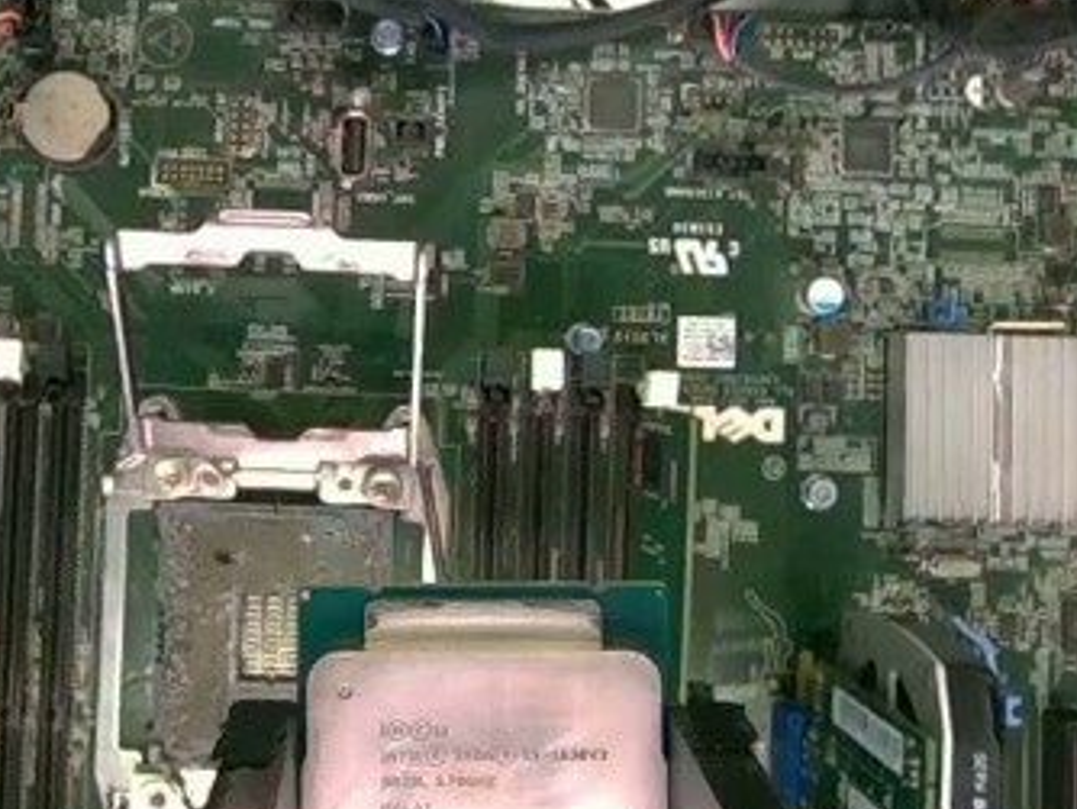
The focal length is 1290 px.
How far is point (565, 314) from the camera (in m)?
0.287
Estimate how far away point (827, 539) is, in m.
0.285
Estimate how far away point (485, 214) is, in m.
0.289
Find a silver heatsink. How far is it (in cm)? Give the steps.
Location: (991, 414)
Edge pixels: (994, 524), (999, 338)
Apparent size = sqrt((999 - 994)^2 + (524 - 338)^2) = 186 px
Actual size ≈ 4.1 cm
Distance from the camera = focal length * actual size / apparent size = 1290 * 4.1 / 186 = 28.4 cm
